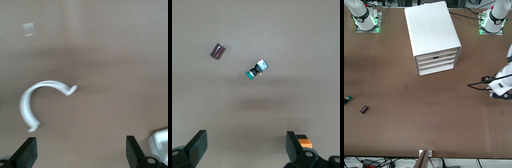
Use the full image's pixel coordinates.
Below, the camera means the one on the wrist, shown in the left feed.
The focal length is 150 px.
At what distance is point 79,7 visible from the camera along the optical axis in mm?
364

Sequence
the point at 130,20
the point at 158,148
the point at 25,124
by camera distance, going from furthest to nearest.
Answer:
the point at 25,124
the point at 158,148
the point at 130,20

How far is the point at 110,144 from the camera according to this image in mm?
487

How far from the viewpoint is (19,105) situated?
18.38 inches

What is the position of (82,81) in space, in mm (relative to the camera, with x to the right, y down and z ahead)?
(-3, -6, 425)

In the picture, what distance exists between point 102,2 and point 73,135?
38.8cm

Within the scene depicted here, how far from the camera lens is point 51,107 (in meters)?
0.460

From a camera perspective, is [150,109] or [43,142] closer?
[150,109]

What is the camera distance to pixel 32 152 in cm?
14.2

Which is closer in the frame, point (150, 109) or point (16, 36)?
point (16, 36)

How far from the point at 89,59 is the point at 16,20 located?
20.9 centimetres

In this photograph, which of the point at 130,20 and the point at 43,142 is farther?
the point at 43,142

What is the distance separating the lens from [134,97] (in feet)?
1.401

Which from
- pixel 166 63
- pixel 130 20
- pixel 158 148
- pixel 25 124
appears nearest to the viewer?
pixel 130 20

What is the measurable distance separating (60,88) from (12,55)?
0.160m

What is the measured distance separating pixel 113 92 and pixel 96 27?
183 mm

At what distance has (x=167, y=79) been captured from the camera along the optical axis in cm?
40.2

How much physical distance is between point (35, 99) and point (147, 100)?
325mm

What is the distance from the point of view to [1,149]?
527mm

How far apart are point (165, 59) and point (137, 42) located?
0.088 m

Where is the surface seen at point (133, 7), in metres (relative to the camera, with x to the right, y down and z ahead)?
(0.119, -0.183, 0.353)

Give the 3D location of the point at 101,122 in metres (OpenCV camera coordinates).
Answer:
(0.054, 0.118, 0.463)

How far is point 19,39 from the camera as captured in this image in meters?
0.402
